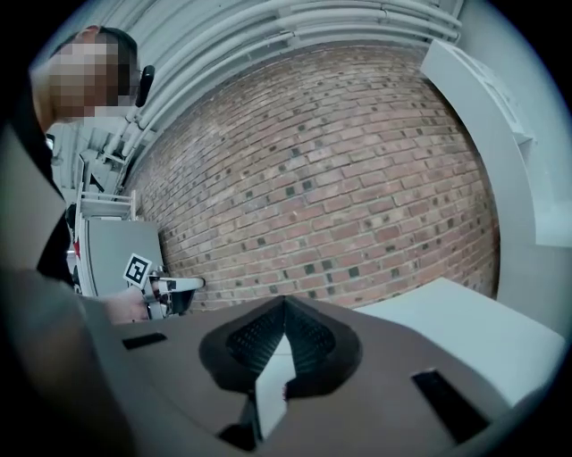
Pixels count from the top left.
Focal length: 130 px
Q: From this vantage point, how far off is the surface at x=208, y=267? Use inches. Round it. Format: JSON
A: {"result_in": 28}
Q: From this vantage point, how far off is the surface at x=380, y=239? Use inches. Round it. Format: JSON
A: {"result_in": 19}
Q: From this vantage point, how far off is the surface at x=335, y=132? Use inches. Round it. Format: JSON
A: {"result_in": 21}
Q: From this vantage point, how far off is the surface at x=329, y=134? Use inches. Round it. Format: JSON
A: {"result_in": 21}
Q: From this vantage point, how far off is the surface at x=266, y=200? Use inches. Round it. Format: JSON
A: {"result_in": 24}
